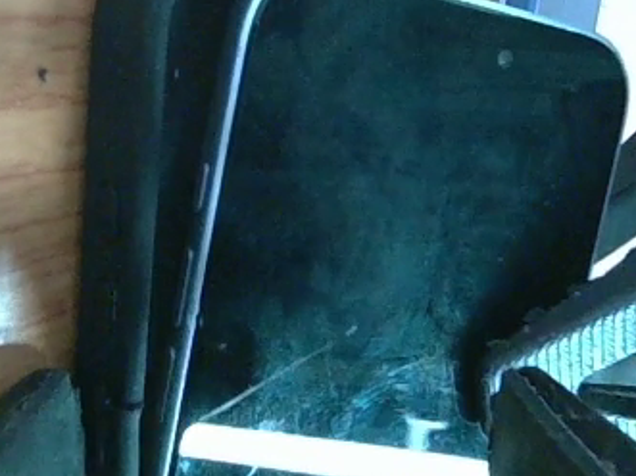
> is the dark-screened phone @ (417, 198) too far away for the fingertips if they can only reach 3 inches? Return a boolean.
False
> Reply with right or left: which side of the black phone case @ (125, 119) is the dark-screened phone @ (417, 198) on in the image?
Right
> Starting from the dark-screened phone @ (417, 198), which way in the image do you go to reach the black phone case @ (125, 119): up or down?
Up
